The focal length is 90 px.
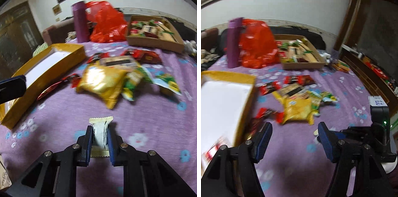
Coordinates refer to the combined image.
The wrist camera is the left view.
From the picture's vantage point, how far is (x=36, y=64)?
1.073 feet

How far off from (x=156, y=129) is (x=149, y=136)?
16 mm

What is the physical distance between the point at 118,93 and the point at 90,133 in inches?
2.95

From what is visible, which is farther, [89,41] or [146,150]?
[89,41]

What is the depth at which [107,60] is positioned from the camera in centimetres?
20.4

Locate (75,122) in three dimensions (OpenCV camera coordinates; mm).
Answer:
(-37, 39, 145)

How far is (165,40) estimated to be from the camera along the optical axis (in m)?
0.185

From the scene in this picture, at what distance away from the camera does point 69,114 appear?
0.516ft

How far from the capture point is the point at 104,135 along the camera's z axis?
10.4 centimetres

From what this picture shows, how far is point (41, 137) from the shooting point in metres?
0.136

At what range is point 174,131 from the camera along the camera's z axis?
0.326 ft

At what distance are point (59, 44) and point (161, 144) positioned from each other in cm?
42.2

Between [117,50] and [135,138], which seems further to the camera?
[117,50]

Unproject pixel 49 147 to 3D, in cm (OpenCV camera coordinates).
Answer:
(-8.2, 7.9, 12.3)

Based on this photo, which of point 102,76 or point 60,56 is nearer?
point 102,76

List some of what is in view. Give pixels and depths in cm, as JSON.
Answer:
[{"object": "big yellow bag", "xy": [102, 81], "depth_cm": 14.2}, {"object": "small cream snack packet", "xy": [100, 133], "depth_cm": 10.6}, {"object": "cardboard tray", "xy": [155, 42], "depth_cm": 21.0}]

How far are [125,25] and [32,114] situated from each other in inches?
16.62

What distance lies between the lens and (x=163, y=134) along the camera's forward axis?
0.103m
